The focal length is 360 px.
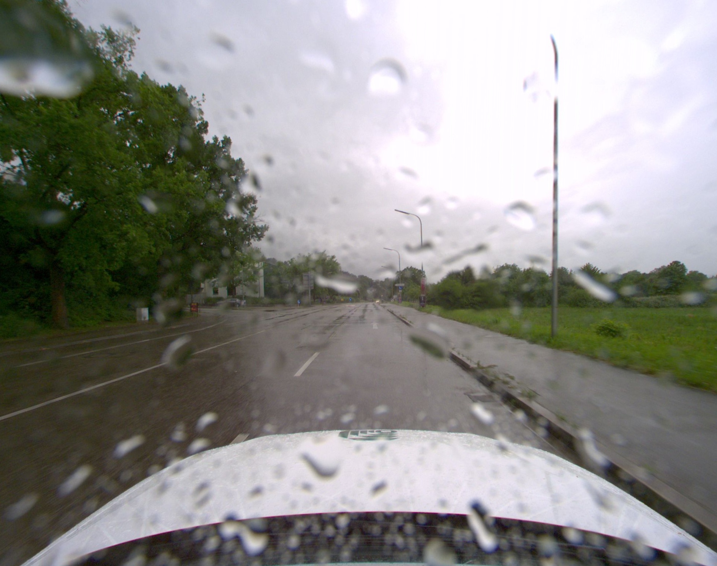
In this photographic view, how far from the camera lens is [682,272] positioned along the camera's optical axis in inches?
3116

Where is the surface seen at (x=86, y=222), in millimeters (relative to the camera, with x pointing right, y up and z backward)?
(-14773, 3255, -19766)

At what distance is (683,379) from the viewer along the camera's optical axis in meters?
4.93

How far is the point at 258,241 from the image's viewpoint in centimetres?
3269

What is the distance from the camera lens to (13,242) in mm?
19929

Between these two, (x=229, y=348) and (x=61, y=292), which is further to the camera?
(x=61, y=292)

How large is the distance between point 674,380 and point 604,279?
293ft

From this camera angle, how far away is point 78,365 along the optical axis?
27.6 feet

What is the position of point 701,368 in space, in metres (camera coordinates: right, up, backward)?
(4.89, -1.21, -5.02)

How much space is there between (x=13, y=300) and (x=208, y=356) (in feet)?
49.9

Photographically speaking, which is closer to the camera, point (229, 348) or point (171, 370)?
point (171, 370)

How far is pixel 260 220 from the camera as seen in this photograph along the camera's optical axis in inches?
1199

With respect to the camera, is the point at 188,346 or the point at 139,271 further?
the point at 139,271

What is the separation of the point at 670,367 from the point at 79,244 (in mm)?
20032

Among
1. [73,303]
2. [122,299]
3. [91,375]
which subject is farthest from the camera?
[122,299]

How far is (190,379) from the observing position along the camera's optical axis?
6.87 meters

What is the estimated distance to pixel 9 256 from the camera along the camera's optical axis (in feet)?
64.2

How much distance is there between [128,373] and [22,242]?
18.8 metres

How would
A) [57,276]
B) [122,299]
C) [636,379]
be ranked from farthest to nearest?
[122,299] > [57,276] > [636,379]

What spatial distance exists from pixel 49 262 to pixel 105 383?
1516 centimetres

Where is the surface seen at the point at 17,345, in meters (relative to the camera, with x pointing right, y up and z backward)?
(-12.57, -2.28, -13.31)

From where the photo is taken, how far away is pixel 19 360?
966 cm

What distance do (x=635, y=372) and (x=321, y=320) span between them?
776 inches
